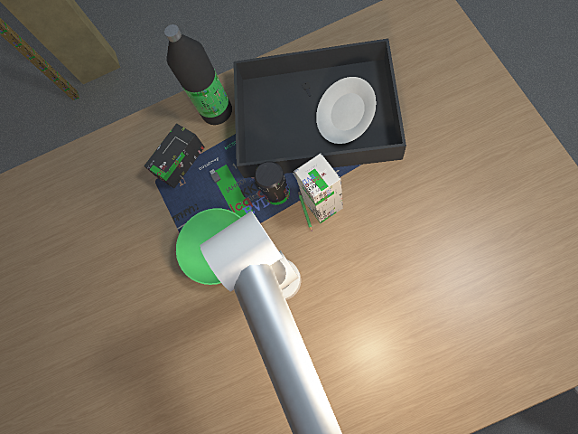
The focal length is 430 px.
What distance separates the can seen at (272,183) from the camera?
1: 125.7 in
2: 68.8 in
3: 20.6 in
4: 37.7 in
4
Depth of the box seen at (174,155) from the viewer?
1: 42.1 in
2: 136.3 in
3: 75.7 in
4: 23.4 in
1
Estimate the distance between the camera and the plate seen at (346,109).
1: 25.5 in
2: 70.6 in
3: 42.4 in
3
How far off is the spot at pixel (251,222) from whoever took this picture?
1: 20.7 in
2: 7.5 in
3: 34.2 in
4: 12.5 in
1
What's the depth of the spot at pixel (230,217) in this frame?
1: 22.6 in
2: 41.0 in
2
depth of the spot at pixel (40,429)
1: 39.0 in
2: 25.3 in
1
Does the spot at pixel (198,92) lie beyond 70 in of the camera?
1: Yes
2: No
2
